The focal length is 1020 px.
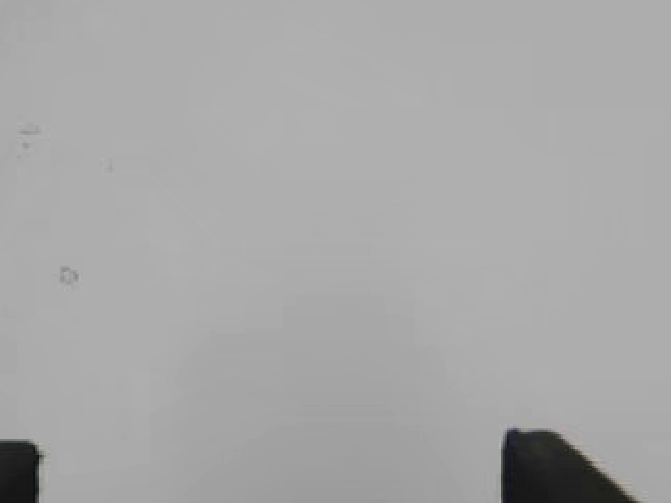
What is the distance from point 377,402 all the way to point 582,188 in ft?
0.526

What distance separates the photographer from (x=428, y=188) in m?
0.472

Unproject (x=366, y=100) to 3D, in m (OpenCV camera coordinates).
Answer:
(0.015, -0.074, 0.505)

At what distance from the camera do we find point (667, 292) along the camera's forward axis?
450 millimetres

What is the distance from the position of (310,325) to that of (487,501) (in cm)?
9.9

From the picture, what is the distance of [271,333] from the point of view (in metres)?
0.408

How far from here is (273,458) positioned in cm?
37.3

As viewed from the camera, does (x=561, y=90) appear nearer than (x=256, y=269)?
No

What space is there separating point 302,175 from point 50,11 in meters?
0.162

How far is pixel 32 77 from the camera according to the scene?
1.584 feet

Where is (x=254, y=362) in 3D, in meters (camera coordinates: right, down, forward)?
(-0.032, 0.044, 0.398)

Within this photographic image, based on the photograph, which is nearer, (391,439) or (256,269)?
(391,439)

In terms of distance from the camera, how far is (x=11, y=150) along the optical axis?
452 millimetres

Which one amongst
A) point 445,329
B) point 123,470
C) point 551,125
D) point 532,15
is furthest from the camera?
point 532,15

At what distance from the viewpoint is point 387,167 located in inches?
18.79

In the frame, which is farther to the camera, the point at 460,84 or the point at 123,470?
the point at 460,84

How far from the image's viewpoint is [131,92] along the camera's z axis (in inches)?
19.12

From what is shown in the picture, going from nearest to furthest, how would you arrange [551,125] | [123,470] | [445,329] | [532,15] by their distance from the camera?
1. [123,470]
2. [445,329]
3. [551,125]
4. [532,15]

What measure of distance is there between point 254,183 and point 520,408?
0.154m

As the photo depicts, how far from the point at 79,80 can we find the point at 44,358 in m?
0.159

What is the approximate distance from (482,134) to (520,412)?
0.511 ft

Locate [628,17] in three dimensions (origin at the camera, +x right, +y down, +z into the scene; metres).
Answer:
(0.159, -0.127, 0.575)

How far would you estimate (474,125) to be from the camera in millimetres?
503
